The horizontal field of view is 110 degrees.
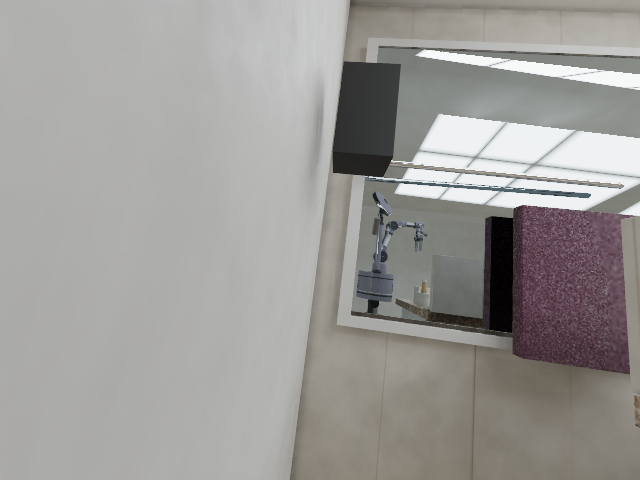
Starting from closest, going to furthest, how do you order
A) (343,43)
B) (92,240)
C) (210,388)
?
(92,240) → (210,388) → (343,43)

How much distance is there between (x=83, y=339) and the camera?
0.295ft

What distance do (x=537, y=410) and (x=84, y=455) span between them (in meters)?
1.523

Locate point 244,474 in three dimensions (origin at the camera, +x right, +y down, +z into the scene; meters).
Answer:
(-0.109, 0.339, 0.325)

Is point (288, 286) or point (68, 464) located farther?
point (288, 286)

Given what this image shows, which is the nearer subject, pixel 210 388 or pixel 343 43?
pixel 210 388

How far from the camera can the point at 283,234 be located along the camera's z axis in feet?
1.283

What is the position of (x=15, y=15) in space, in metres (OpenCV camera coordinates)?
(-0.085, -0.063, 0.063)

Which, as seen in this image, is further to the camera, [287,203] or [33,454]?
[287,203]

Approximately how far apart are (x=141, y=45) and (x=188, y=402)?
0.715 feet

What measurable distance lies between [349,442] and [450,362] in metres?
0.583

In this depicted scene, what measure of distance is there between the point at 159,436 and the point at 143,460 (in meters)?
0.012

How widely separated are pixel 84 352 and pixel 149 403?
0.061 m

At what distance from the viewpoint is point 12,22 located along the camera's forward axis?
0.205 ft

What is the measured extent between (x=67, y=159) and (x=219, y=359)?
189 millimetres

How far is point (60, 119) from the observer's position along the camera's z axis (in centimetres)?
7.5

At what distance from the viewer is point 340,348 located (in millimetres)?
1075

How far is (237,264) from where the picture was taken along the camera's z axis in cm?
22.3

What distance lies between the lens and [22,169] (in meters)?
0.068

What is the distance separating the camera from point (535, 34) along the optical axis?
4.090 ft

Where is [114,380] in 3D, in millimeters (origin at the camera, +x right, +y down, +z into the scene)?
(-96, 66, 105)

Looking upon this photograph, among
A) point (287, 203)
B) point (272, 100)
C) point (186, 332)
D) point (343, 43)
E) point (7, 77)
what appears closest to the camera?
point (7, 77)

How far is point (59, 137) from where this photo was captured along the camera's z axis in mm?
75
